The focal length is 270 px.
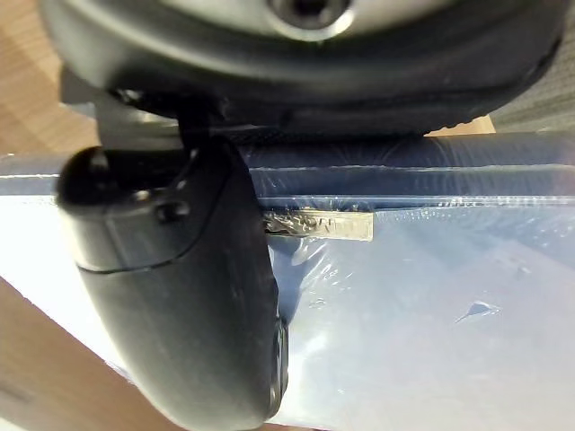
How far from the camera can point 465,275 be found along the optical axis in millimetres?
87

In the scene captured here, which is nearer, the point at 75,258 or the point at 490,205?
the point at 75,258

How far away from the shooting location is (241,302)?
6.6 centimetres

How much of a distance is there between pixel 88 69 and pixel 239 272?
0.163 ft

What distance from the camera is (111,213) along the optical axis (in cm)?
5.0

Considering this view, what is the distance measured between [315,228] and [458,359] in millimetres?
89

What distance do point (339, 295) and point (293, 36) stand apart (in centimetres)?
8.3

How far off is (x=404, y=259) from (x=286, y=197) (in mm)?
44

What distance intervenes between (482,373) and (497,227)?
8.0 centimetres

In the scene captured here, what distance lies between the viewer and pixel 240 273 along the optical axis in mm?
65

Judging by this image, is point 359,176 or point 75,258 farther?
point 359,176

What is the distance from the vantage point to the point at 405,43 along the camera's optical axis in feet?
0.138

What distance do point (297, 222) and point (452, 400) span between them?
5.37 inches

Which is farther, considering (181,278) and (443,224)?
(443,224)

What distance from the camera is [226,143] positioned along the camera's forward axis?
0.200ft

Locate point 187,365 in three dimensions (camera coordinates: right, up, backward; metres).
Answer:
(-0.025, -0.035, -0.065)

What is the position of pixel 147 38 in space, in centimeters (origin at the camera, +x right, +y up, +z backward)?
(-2.3, 2.8, -4.2)

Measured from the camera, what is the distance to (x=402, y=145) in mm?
84

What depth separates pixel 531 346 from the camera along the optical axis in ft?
0.339

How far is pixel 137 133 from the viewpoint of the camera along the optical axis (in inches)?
2.22

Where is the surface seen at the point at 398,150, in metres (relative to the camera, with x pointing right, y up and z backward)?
(0.033, 0.021, -0.084)
